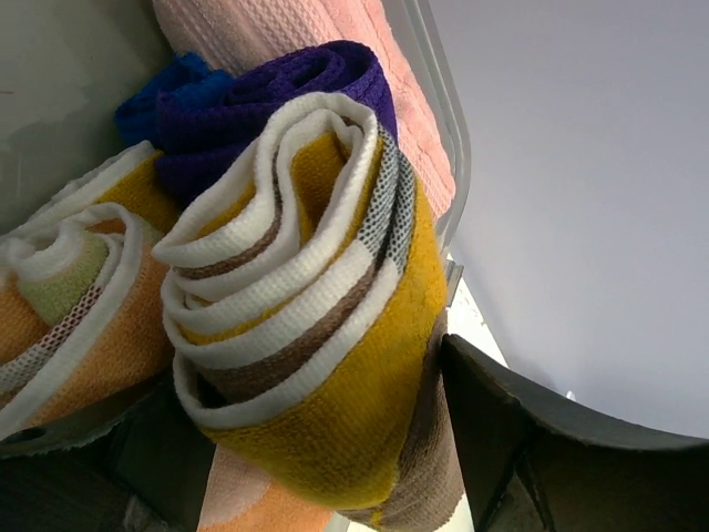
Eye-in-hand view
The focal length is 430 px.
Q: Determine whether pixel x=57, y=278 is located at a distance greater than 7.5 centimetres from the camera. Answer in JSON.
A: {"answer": true}
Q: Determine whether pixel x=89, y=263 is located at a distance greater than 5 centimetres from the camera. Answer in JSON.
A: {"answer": true}
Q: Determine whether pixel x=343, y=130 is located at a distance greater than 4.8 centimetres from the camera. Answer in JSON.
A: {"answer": true}
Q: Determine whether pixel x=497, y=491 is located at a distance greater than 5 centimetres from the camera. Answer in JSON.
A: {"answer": true}
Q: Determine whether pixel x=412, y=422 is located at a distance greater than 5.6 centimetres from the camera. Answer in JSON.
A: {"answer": true}
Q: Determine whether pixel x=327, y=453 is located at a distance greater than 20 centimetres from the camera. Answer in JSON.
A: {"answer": false}
